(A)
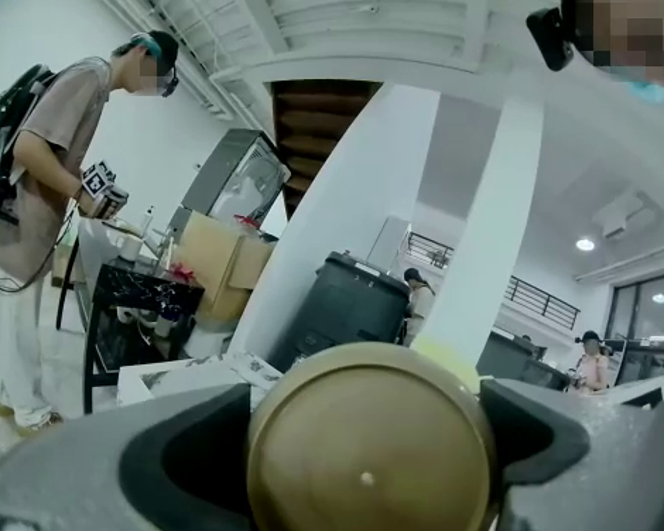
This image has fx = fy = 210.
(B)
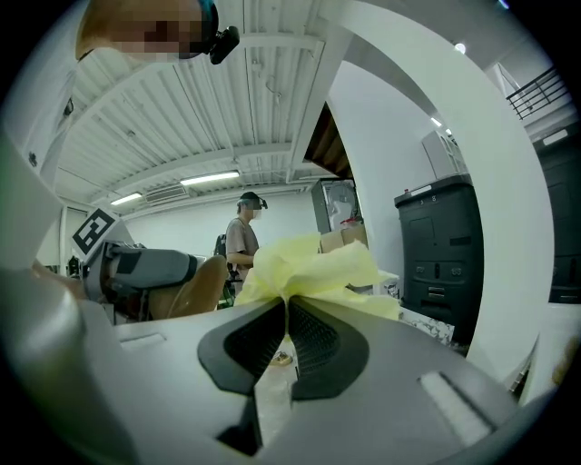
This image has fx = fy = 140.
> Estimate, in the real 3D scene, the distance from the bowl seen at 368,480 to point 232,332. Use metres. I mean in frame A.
1.62
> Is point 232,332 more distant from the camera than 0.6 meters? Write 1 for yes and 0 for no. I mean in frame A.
1
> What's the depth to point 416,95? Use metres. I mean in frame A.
1.69
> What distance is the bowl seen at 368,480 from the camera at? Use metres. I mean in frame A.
0.06
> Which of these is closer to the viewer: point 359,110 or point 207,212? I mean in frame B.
point 359,110
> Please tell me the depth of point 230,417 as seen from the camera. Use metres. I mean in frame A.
0.08
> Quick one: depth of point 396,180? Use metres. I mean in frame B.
1.03
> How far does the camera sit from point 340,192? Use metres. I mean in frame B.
1.94
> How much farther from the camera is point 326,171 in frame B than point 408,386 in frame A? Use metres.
3.04
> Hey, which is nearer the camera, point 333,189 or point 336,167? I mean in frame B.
point 333,189
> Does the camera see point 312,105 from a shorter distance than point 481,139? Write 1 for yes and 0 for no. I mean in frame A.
1
